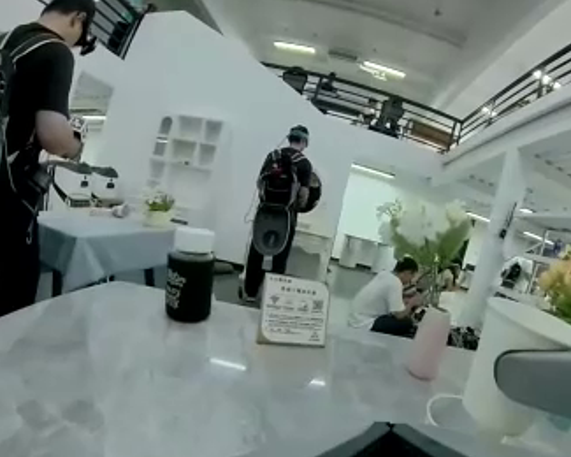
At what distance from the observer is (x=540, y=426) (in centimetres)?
19.6

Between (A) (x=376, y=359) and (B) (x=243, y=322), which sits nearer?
(A) (x=376, y=359)

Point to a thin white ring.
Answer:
(443, 412)

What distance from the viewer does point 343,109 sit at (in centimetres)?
508.1

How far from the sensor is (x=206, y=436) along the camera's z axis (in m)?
0.22

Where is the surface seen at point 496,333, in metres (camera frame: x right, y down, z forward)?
(0.110, 0.053, 0.103)

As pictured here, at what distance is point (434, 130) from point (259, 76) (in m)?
3.43

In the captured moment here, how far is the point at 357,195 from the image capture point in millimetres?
5433

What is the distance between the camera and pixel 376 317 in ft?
6.14

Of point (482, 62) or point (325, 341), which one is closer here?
point (325, 341)

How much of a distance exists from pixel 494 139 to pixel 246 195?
3322mm

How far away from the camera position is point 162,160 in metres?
3.71

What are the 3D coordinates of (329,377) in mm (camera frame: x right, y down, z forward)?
(53, 216, 350)

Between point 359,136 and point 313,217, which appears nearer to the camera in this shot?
point 313,217

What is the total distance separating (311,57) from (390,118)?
2.56 metres

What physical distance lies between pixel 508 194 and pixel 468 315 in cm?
150.2

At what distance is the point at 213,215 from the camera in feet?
11.93

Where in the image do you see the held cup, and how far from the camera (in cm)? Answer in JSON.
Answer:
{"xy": [487, 382], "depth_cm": 10.0}

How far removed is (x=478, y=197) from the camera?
450.8 centimetres
